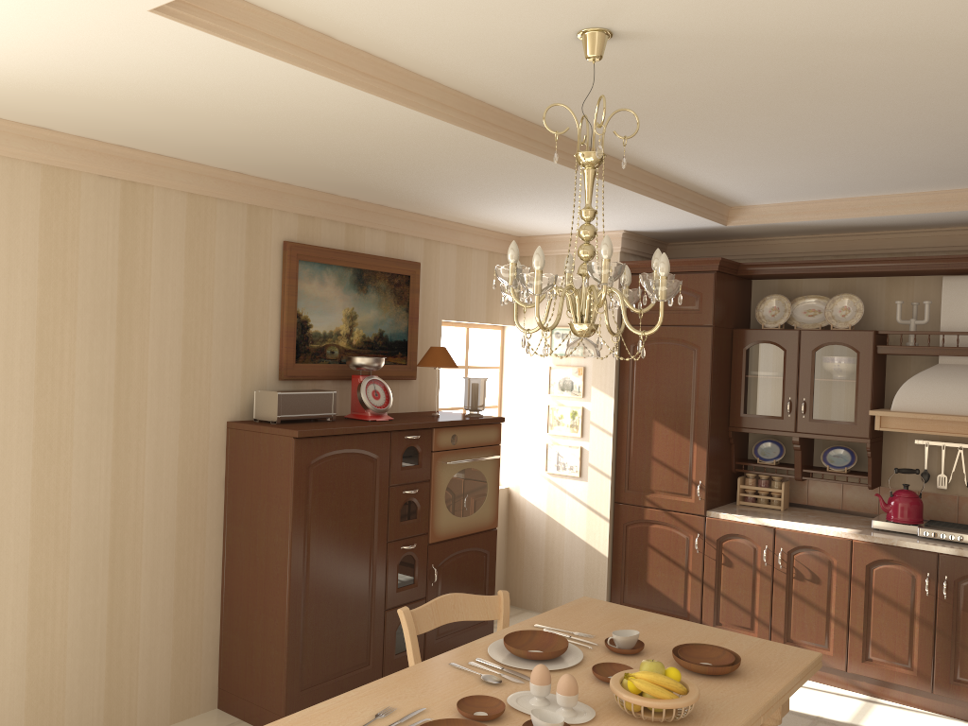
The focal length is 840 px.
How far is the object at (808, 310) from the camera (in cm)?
500.2
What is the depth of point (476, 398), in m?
4.703
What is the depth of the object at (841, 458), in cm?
489.5
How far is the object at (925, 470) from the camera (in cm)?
470.7
